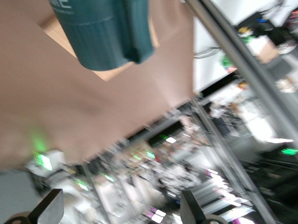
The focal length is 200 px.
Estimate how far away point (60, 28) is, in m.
0.459
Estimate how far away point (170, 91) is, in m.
1.283
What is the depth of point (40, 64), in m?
0.544
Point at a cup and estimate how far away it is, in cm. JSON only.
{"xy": [103, 31], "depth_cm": 17.6}
